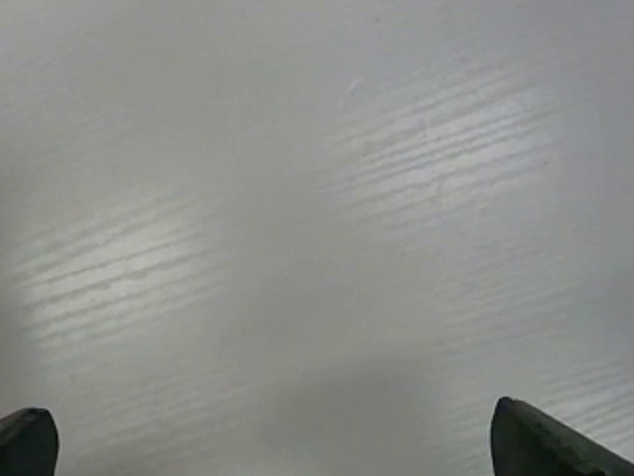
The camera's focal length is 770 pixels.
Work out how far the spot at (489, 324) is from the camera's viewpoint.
The camera is 270 millimetres from the spot at (489, 324).
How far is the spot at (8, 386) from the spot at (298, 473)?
Around 113 millimetres, point to point.
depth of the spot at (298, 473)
Maybe 269 millimetres.
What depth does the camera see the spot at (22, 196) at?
It's 282 millimetres away.
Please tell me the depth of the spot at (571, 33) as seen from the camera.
It's roughly 277 millimetres from the lens.
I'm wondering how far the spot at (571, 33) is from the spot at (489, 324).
Around 105 millimetres.
